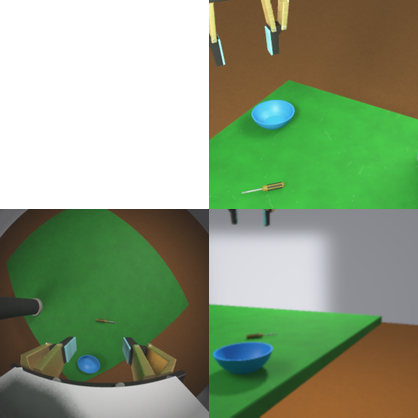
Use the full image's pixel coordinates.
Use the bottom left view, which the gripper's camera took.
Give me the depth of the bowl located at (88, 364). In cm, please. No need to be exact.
About 43 centimeters
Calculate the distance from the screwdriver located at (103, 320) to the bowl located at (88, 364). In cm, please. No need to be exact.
About 23 centimeters
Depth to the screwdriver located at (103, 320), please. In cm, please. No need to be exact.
About 41 centimeters
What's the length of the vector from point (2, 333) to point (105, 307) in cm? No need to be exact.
About 268 centimeters
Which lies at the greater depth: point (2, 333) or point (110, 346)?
Point (2, 333)
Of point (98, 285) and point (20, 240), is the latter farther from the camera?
Yes
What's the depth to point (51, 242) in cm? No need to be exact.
About 40 centimeters
